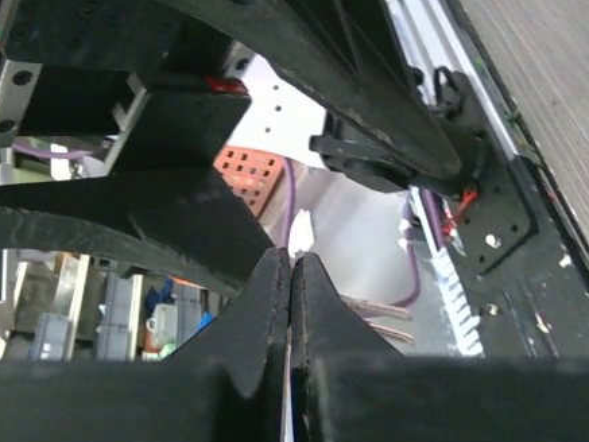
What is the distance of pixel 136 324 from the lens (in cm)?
395.4

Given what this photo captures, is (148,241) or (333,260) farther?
(333,260)

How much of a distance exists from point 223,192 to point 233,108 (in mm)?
36

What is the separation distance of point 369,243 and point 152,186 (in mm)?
452

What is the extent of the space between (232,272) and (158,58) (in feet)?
0.253

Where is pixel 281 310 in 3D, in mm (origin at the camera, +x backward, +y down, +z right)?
(-101, 15, -2)

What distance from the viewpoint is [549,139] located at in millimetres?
435

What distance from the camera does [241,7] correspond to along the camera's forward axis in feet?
0.470

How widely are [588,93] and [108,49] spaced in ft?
1.180

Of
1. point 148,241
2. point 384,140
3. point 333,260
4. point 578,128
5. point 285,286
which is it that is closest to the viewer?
point 285,286

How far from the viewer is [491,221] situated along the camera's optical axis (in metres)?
0.462

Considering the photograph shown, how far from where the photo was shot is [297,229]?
839 mm

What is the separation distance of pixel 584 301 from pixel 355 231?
0.330 m

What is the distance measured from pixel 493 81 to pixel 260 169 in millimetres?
475

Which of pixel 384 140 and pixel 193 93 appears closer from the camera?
pixel 384 140

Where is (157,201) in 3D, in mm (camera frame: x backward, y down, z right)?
(-215, -7, -50)

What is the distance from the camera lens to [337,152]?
427 mm

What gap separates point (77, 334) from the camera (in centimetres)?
388.3

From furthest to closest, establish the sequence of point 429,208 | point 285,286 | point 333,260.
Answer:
point 333,260
point 429,208
point 285,286

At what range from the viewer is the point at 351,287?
0.667 meters

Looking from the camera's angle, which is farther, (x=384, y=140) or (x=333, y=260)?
(x=333, y=260)

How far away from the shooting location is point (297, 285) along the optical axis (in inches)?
4.56

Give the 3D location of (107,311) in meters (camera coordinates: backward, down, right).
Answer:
(-3.996, 0.612, -1.266)
